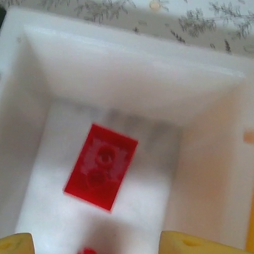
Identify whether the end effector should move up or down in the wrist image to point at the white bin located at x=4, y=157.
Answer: up
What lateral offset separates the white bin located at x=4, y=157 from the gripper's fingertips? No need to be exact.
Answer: 45 mm left
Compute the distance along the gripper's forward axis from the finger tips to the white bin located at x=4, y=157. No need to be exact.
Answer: 39 mm
